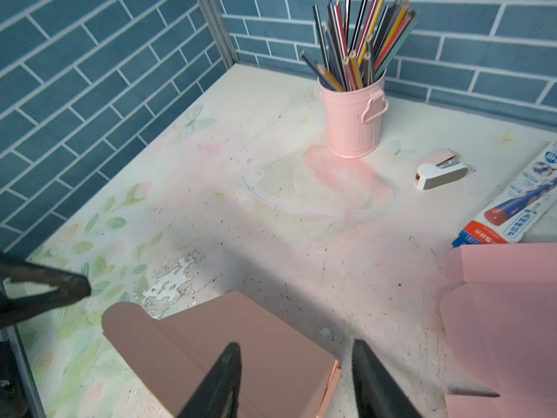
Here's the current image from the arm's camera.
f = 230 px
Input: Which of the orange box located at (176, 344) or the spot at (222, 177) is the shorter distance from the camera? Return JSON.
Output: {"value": "orange box located at (176, 344)"}
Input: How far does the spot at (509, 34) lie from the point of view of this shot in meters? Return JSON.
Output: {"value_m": 0.315}
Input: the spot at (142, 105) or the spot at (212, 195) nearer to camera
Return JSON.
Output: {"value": "spot at (212, 195)"}
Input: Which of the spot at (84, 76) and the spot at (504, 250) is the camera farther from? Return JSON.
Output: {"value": "spot at (84, 76)"}
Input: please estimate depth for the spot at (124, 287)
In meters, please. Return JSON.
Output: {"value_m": 0.404}
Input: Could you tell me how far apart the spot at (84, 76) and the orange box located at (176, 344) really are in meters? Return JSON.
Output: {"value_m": 0.591}
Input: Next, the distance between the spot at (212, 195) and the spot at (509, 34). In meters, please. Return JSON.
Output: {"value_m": 0.505}
